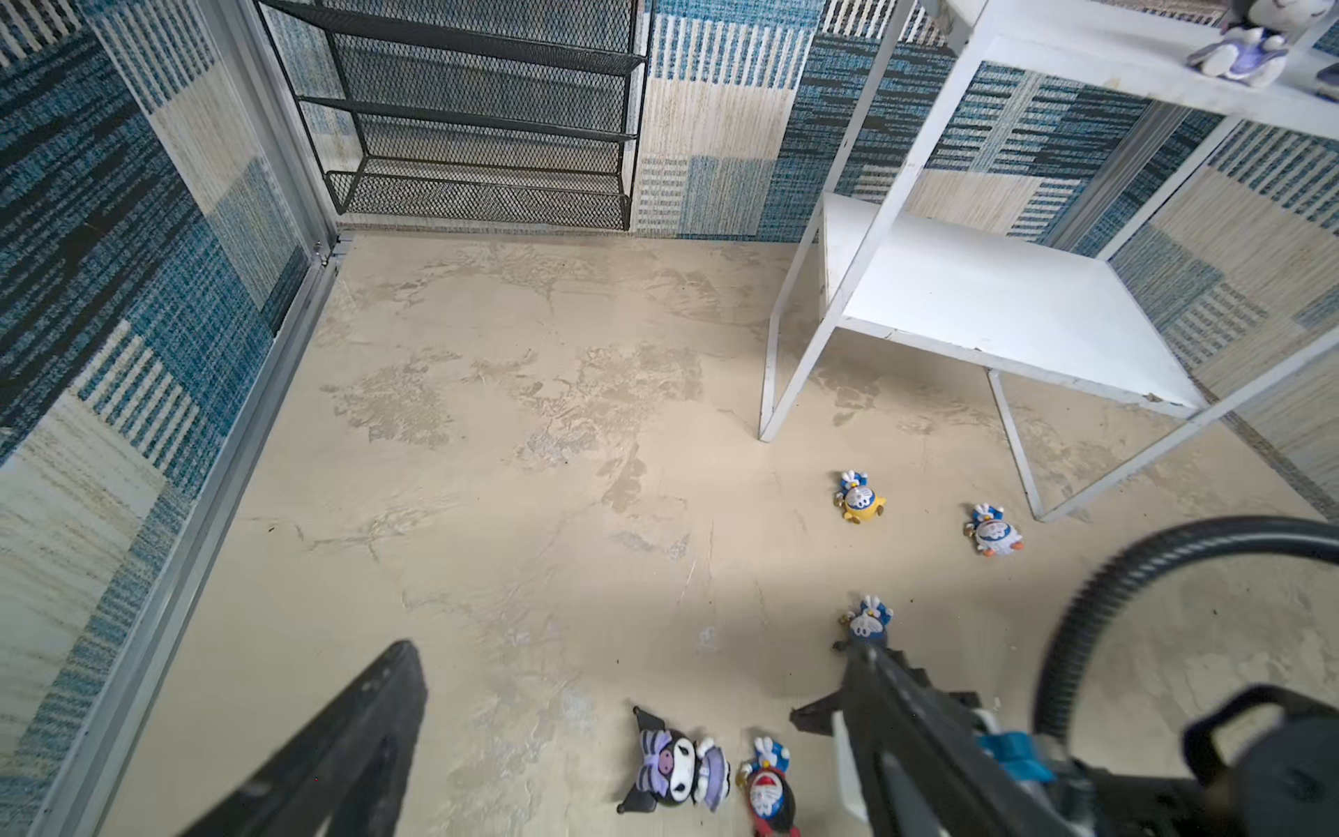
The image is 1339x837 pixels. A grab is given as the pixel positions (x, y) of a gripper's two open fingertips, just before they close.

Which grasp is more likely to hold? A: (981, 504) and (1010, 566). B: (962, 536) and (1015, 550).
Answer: B

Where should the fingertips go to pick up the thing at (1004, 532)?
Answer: [[951, 534], [1024, 548]]

